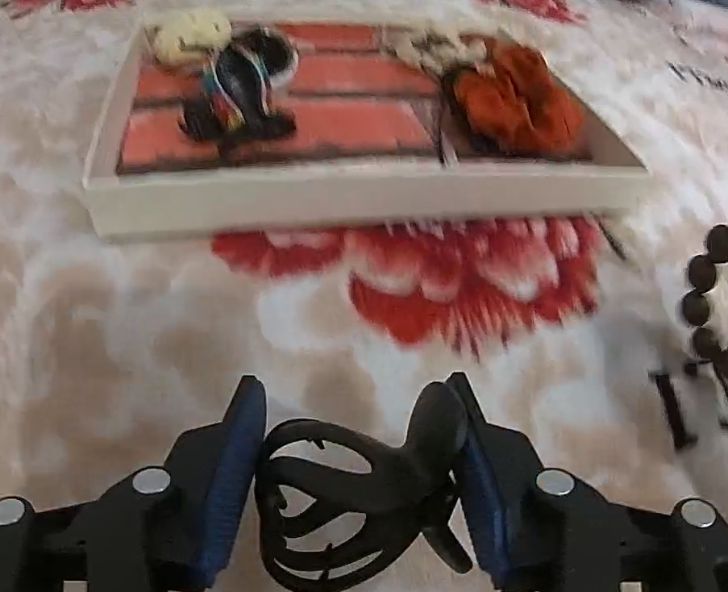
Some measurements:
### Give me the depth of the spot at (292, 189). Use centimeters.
22.3 cm

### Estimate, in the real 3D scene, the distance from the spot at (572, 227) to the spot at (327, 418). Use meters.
0.195 m

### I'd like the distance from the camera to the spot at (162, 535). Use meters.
0.069 m

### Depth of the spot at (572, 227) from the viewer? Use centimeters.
28.6 cm

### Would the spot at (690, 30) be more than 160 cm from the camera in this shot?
no

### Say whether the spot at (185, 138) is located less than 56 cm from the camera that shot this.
yes

